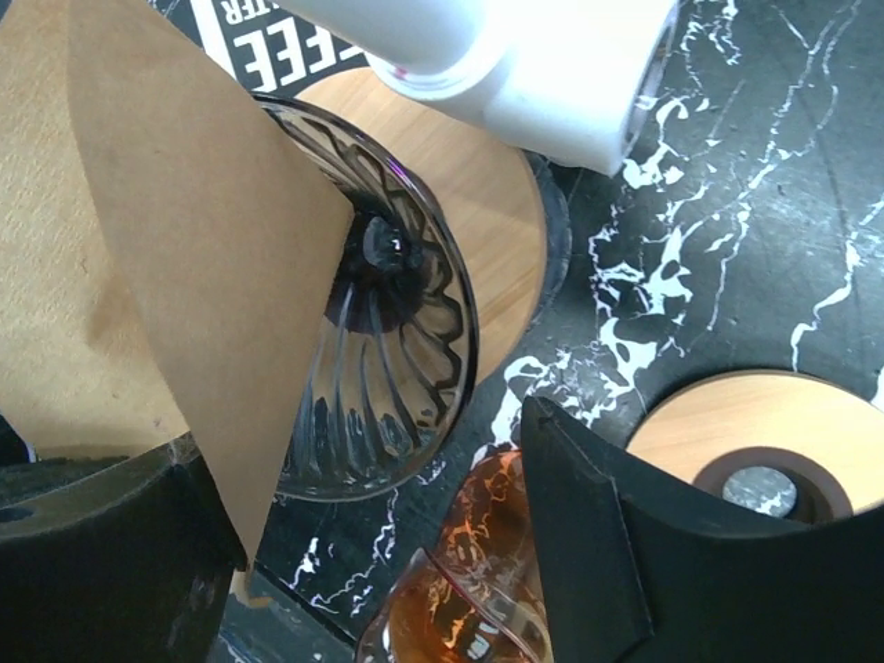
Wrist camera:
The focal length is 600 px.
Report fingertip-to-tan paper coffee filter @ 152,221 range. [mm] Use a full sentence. The gap from the gripper tips to the tan paper coffee filter @ 152,221 is around 76 millimeters.
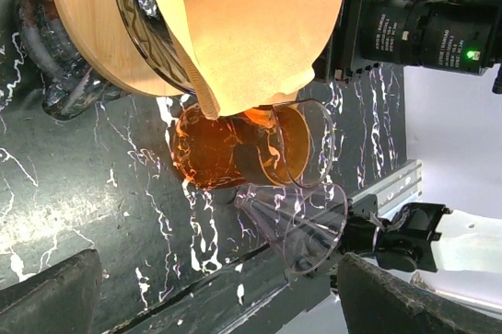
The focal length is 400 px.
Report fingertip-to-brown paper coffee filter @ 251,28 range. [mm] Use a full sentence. The gap from the gripper tips to the brown paper coffee filter @ 251,28 is around 120 millimeters.
